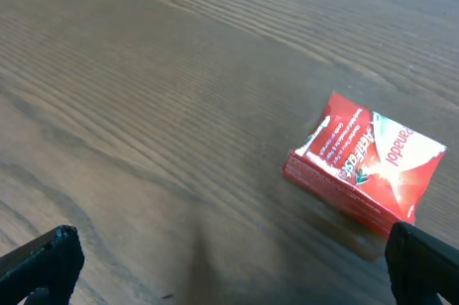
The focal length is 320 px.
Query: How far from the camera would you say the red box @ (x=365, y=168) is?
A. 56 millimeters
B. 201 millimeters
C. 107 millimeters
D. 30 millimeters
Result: B
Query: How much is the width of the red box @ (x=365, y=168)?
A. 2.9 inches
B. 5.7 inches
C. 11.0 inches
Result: A
